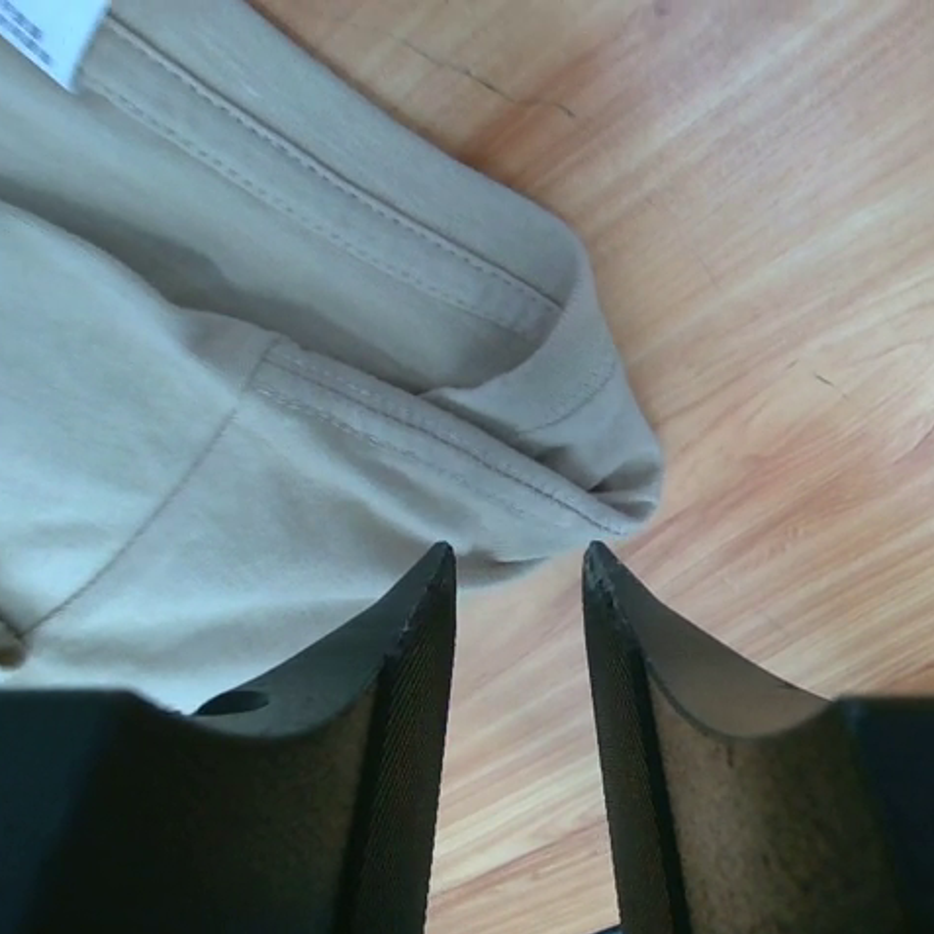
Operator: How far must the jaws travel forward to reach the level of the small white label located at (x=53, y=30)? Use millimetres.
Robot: ~45 mm
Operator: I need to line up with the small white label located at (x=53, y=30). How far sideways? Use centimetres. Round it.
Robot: left 7 cm
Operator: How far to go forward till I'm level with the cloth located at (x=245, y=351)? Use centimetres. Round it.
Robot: ~3 cm
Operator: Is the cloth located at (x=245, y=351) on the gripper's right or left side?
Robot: left
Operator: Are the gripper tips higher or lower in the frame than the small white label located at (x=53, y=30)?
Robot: lower
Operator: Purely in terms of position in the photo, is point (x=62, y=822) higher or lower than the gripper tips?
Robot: lower
